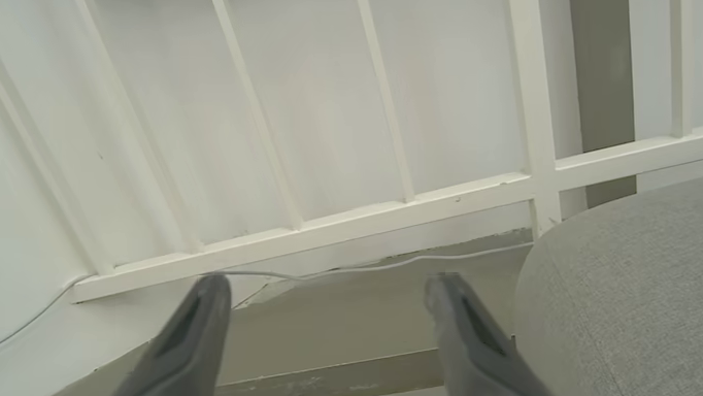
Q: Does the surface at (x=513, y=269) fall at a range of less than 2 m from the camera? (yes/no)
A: yes
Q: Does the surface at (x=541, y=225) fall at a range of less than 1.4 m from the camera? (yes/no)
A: yes
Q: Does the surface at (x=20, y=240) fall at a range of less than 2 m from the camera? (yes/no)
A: yes
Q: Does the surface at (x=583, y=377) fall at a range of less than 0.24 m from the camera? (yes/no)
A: no
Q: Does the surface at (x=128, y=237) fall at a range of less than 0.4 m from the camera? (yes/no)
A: no
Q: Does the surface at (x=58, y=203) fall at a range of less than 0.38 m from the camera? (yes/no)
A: no
